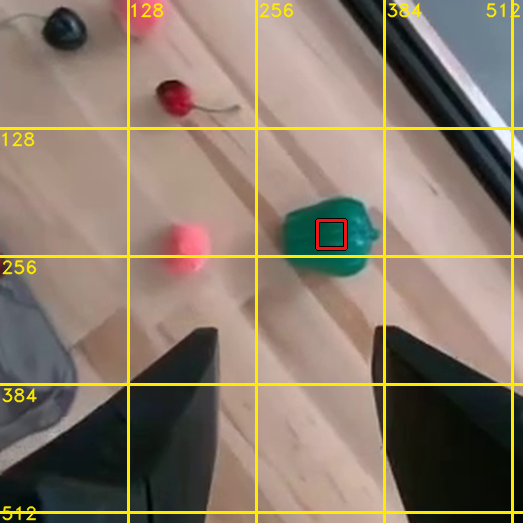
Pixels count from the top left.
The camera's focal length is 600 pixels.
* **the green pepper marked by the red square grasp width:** 5.9 cm
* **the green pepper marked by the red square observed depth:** 34.6 cm
